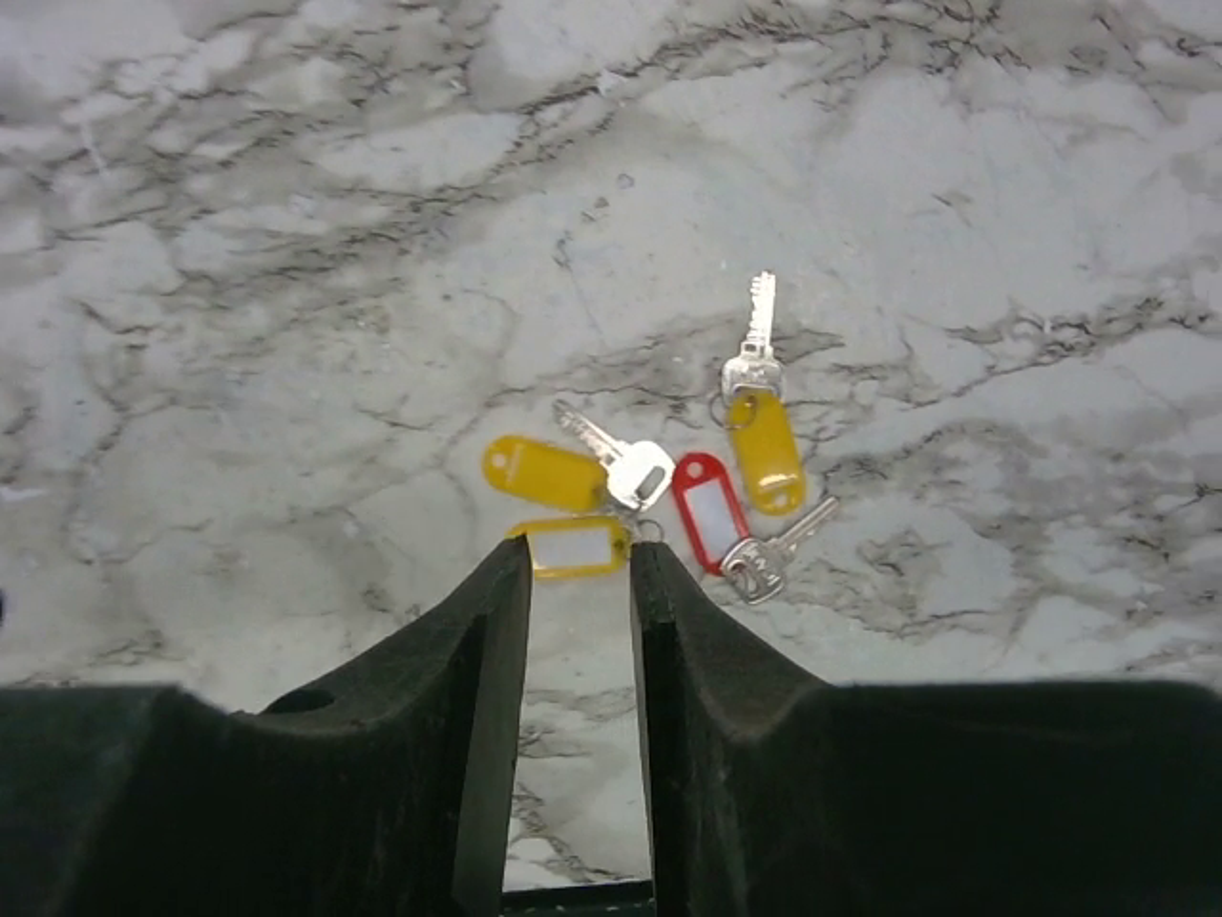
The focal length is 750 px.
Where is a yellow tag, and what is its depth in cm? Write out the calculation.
Position in the image: (757, 421)
Endpoints: (748, 391), (785, 512)
Size in the image = √((785 − 748)² + (512 − 391)²) = 127 px
Actual size ≈ 4.8 cm
Depth = focal length × actual size ÷ size in the image = 750 × 4.8 ÷ 127 = 28.3 cm
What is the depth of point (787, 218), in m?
0.281
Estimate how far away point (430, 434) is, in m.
0.286
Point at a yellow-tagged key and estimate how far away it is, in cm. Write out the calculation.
Position in the image: (569, 549)
Endpoints: (567, 520), (571, 577)
Size in the image = √((571 − 567)² + (577 − 520)²) = 57 px
Actual size ≈ 2.2 cm
Depth = focal length × actual size ÷ size in the image = 750 × 2.2 ÷ 57 = 28.9 cm
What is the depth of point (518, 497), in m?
0.288
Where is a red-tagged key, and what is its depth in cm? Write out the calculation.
Position in the image: (711, 511)
Endpoints: (688, 453), (726, 553)
Size in the image = √((726 − 688)² + (553 − 453)²) = 107 px
Actual size ≈ 4.1 cm
Depth = focal length × actual size ÷ size in the image = 750 × 4.1 ÷ 107 = 28.7 cm
